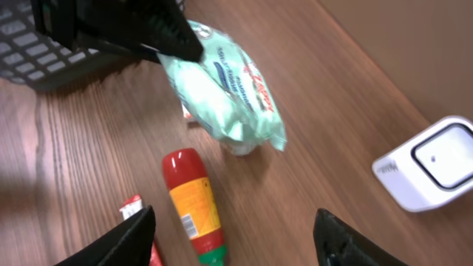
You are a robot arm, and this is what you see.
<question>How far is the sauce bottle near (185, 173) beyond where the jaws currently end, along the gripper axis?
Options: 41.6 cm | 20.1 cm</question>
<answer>20.1 cm</answer>
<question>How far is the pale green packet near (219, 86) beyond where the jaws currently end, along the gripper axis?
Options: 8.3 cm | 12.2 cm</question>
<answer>8.3 cm</answer>
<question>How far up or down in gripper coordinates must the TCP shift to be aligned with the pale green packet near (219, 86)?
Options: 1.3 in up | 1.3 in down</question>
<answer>1.3 in up</answer>
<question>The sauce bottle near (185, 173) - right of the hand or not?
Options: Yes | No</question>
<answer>No</answer>
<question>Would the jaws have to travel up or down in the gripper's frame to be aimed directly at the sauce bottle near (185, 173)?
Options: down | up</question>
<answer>down</answer>
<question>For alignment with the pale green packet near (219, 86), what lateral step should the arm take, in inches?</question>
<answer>0.4 in left.</answer>
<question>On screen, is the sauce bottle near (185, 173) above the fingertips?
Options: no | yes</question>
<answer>yes</answer>
